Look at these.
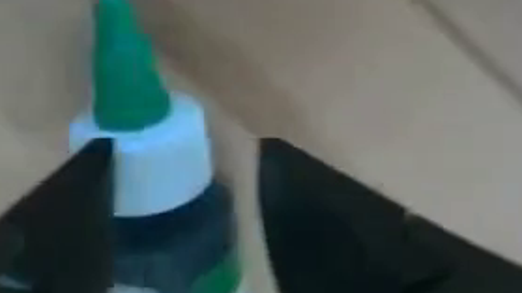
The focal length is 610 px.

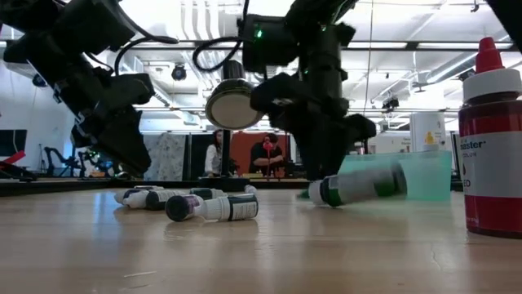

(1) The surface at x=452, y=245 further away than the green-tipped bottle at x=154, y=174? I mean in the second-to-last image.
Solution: No.
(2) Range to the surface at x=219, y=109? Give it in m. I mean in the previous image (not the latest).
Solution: Approximately 0.143m.
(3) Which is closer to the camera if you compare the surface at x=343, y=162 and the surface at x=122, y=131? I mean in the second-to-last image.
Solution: The surface at x=122, y=131.
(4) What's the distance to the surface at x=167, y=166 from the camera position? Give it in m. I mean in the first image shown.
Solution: Approximately 0.111m.
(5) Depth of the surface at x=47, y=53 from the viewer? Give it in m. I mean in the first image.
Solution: Approximately 0.135m.
